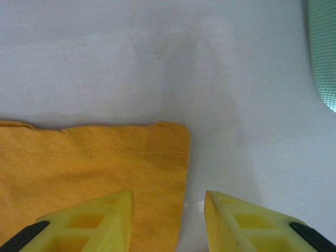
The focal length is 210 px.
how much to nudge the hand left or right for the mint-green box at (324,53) right: 66 mm
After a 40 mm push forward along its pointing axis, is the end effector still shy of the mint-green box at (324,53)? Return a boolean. false
